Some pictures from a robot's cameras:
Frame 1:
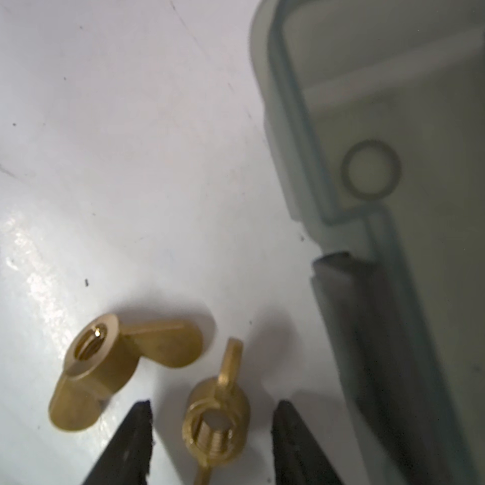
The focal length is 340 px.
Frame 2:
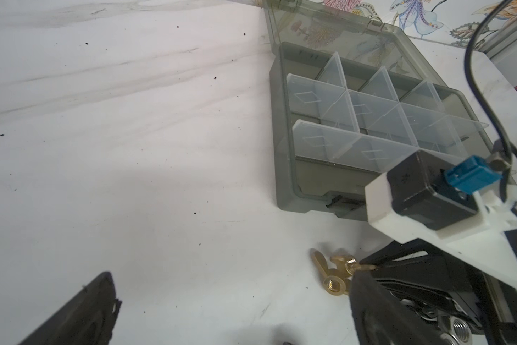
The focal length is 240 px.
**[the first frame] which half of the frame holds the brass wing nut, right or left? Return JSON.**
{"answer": "left"}

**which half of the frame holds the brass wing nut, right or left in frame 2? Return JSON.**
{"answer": "right"}

